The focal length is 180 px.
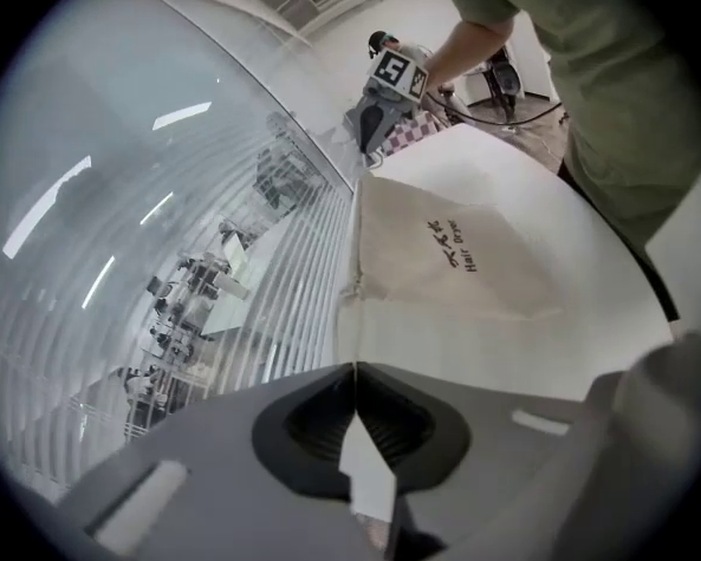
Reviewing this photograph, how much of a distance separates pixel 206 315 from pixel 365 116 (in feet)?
1.479

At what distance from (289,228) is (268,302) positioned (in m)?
0.194

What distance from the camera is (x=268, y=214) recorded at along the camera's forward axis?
0.372 metres

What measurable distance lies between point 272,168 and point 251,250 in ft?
0.859

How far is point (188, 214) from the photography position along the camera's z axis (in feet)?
0.744

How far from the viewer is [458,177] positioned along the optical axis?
16.67 inches

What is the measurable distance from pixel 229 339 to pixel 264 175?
0.386 meters

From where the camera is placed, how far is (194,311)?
0.211m

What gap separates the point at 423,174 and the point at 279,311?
0.607m

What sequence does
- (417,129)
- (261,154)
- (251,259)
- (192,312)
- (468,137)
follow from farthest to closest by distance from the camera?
1. (417,129)
2. (468,137)
3. (261,154)
4. (251,259)
5. (192,312)

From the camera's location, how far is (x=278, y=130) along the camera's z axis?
17.67 inches

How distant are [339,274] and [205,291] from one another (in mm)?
342

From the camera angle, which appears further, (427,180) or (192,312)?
(427,180)

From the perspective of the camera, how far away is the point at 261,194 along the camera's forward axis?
367 millimetres

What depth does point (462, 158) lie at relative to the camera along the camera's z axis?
0.452m

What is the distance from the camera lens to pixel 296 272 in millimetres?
392

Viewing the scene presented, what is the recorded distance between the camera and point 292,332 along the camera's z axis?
335 millimetres

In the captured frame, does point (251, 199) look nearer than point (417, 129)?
Yes

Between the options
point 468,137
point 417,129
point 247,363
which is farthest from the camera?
point 417,129

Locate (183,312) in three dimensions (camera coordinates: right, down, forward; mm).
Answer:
(-238, 47, 197)

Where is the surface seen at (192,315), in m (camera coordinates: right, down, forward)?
(-0.230, 0.053, 0.206)

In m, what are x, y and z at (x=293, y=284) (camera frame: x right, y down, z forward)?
(-0.123, 0.008, 0.377)

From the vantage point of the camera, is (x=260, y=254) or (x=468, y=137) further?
(x=468, y=137)
